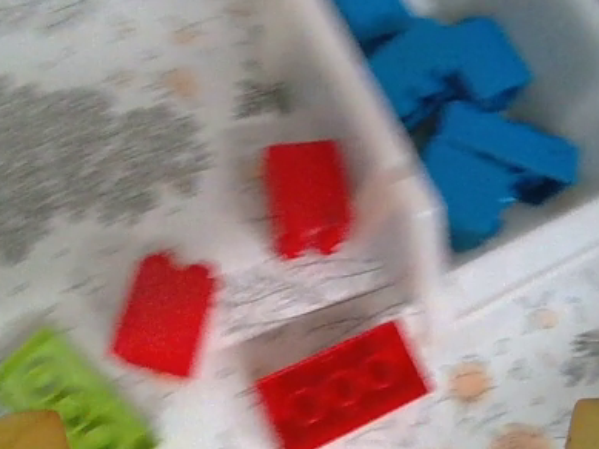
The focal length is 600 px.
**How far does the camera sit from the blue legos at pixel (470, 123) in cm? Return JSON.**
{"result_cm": 26.3}

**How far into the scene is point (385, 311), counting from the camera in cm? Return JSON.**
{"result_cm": 26.5}

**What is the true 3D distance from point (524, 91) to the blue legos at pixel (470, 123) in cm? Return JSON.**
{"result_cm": 4.6}

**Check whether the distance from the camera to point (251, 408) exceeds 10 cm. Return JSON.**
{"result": true}

